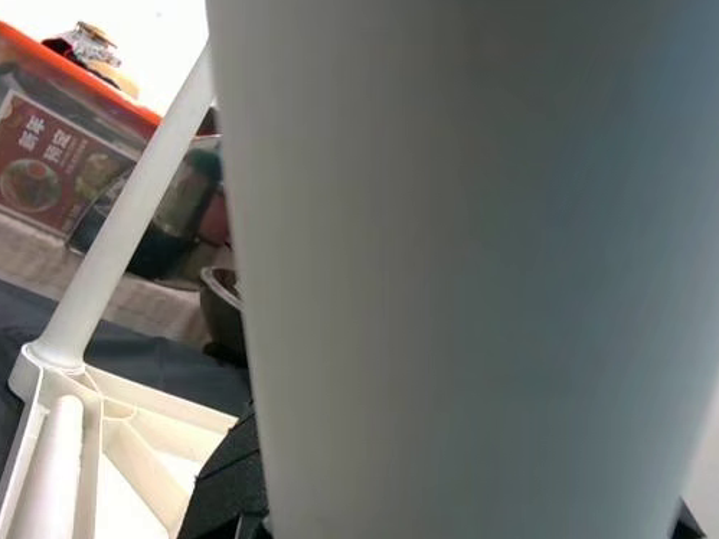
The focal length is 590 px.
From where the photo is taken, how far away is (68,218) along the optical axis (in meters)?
1.072

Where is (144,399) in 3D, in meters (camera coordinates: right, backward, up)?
(-0.206, -0.564, -0.126)

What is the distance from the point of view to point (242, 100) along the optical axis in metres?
0.050

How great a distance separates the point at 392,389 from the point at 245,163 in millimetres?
23

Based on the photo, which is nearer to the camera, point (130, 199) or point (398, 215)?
point (398, 215)

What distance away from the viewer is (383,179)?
0.145ft

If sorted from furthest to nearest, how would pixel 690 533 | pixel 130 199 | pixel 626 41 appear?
pixel 130 199, pixel 690 533, pixel 626 41

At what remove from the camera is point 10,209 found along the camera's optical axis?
1.037 m

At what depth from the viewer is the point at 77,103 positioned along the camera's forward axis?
104.0 cm

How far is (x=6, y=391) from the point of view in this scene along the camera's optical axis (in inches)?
20.02

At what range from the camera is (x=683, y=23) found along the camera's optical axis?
0.039 meters

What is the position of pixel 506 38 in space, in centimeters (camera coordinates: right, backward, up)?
(1.0, -4.0, 1.5)

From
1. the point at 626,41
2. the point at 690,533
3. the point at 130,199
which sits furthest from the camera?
the point at 130,199

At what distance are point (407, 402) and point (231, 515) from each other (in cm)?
3.1

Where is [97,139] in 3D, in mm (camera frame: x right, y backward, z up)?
(-464, -1059, 230)

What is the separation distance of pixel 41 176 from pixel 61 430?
73.2cm

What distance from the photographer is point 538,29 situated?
39 millimetres

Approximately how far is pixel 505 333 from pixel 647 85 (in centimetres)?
2.0

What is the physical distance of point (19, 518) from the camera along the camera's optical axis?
1.118ft

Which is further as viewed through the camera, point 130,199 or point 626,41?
point 130,199

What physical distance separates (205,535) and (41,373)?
51.4 centimetres

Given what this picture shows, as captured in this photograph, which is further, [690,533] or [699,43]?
[690,533]
